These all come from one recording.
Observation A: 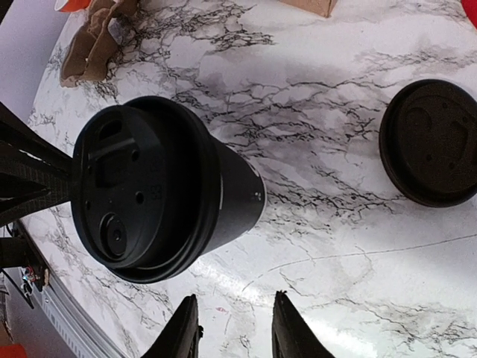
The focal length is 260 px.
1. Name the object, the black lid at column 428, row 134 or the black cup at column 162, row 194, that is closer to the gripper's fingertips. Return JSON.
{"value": "black cup"}
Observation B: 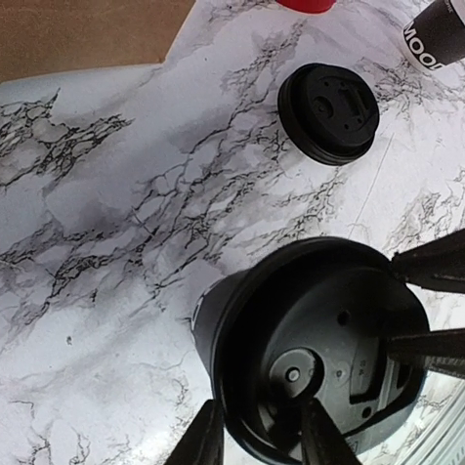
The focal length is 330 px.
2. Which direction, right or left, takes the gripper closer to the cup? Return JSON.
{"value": "right"}
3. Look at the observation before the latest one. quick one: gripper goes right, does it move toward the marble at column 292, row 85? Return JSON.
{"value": true}
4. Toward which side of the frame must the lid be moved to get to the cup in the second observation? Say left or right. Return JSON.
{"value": "right"}
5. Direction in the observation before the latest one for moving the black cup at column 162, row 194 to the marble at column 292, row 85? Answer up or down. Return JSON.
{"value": "up"}
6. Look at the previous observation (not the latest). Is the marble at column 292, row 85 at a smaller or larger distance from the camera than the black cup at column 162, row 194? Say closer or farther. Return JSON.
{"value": "farther"}
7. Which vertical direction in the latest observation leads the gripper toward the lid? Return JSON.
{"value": "up"}
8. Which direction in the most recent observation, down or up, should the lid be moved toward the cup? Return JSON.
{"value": "up"}
